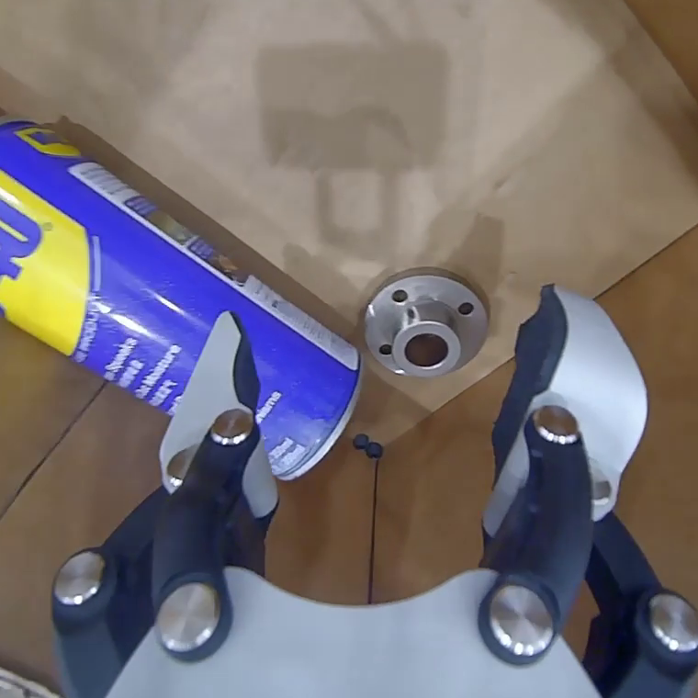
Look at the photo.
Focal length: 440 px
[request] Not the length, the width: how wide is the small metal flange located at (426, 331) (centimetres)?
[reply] 5.6 centimetres
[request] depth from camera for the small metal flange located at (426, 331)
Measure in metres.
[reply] 0.186 metres
